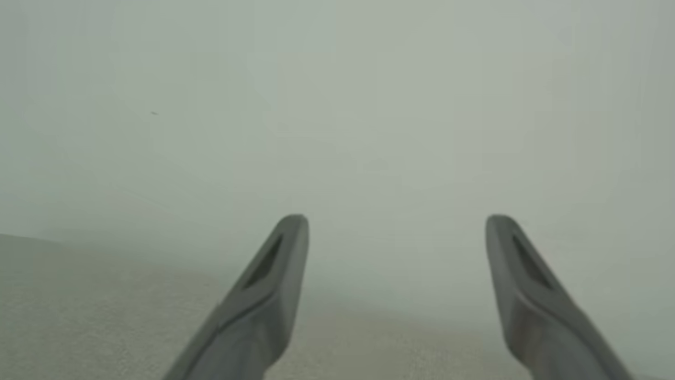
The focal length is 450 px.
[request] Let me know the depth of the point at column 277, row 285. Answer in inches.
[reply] 3.3 inches
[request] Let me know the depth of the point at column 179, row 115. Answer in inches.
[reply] 29.0 inches
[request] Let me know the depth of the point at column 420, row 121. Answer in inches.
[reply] 23.6 inches
